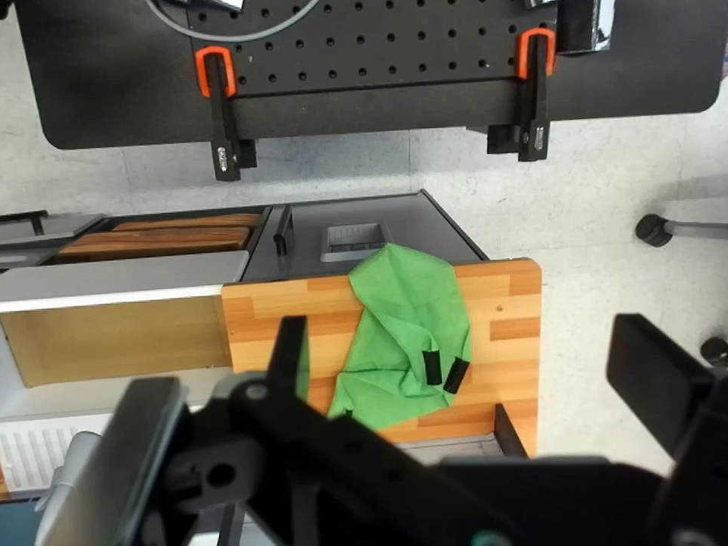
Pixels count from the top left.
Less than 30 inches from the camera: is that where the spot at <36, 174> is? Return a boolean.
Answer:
false
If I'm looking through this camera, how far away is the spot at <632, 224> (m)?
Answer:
1.266 metres
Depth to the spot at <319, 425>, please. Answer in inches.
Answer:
3.8 inches
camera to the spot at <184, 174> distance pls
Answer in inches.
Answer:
47.4 inches
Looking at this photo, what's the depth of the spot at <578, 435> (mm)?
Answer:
1434 millimetres
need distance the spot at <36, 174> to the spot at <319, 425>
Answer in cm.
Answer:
133.0 centimetres
